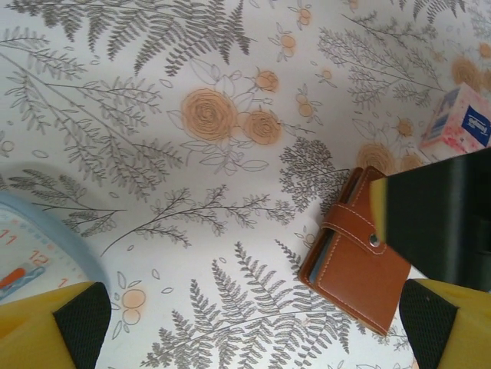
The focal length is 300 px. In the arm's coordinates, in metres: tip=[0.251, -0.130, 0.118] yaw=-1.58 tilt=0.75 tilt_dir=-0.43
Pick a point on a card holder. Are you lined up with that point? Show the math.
Card holder: at (357, 258)
Spot straight below the gripper: (194, 274)
Error right in the picture ≈ 0.108 m
Error up in the picture ≈ 0.007 m
Picture right, in the arm's axes = (cos(yaw), sin(yaw)) = (cos(-1.58), sin(-1.58)) = (-0.009, -1.000)
Picture up, in the arm's axes = (-sin(yaw), cos(yaw)) = (1.000, -0.009)
Move = error right × picture right + error up × picture up = 0.108 × (-0.009, -1.000) + 0.007 × (1.000, -0.009) = (0.006, -0.108) m
New position = tip + move = (0.251, -0.130) + (0.006, -0.108) = (0.257, -0.238) m
Distance to move = √(0.006² + (-0.108)²) = 0.108 m
Lined up (within 0.02 m)? 0.108 ≥ 0.02, so no
